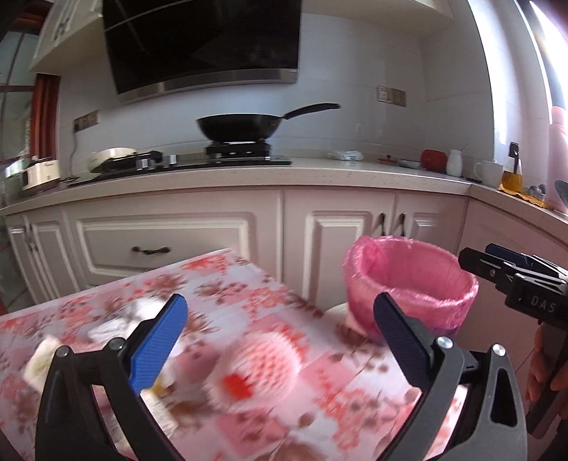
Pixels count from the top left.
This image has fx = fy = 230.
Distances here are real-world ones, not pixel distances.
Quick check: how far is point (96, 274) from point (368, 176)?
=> Point (96, 274) and point (368, 176) sit about 90.7 cm from each other.
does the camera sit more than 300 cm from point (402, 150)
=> No
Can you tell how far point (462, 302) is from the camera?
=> The depth of point (462, 302) is 23.6 cm.
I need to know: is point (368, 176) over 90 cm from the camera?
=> No
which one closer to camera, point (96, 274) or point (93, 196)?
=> Point (96, 274) and point (93, 196) differ in depth, and the closer of them is point (93, 196).
